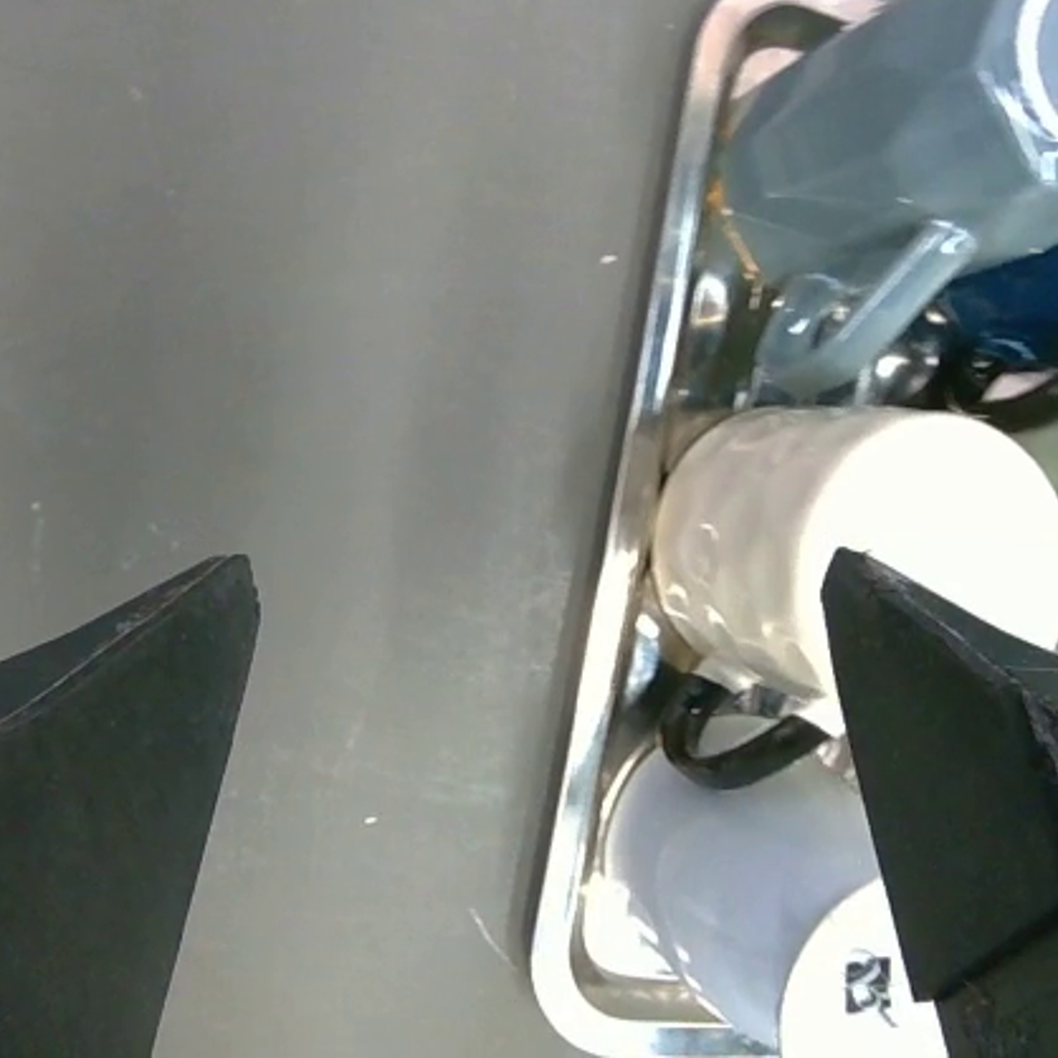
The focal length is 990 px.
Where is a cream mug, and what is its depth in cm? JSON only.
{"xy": [935, 494], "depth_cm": 24.4}
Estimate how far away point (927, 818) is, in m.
0.11
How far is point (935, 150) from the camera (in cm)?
23.7
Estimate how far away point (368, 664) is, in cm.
29.1
